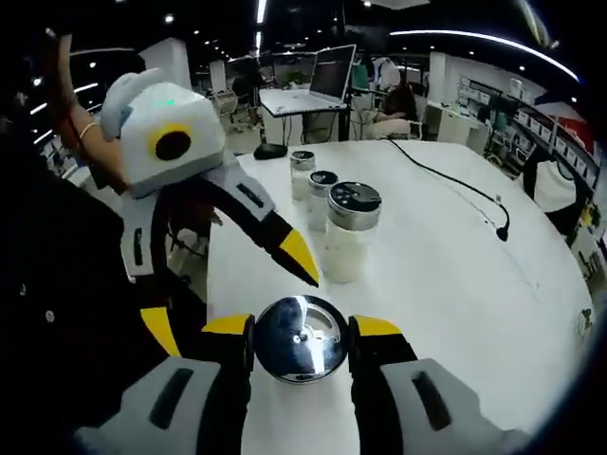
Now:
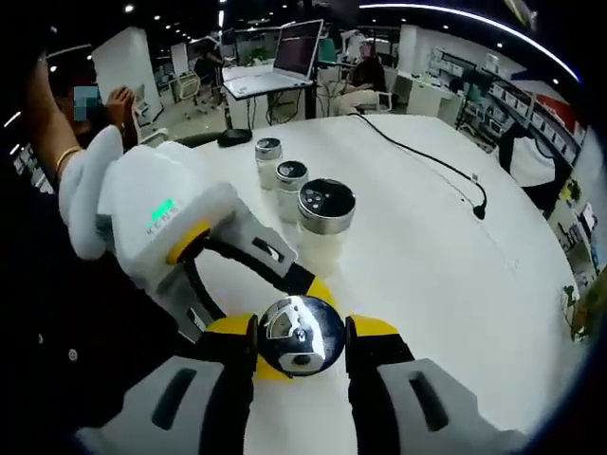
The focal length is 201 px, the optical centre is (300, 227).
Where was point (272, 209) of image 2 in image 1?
[302, 219]
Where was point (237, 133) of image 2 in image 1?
[273, 147]
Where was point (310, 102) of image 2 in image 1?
[344, 127]
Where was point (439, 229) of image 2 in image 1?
[463, 248]
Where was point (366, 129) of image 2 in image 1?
[396, 152]
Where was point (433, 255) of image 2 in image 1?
[456, 272]
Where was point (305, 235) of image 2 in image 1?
[333, 234]
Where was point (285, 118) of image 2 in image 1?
[319, 142]
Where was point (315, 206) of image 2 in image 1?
[344, 202]
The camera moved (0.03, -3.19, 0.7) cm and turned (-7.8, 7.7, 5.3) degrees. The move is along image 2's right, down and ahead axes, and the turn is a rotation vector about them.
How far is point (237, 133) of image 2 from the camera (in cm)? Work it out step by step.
Match in image 1: (273, 147)
Lens distortion: too large to triangulate
Estimated depth ≈ 49.2 cm
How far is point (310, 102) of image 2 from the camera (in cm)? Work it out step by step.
Match in image 1: (344, 127)
Lens distortion: too large to triangulate
Estimated depth ≈ 75.8 cm
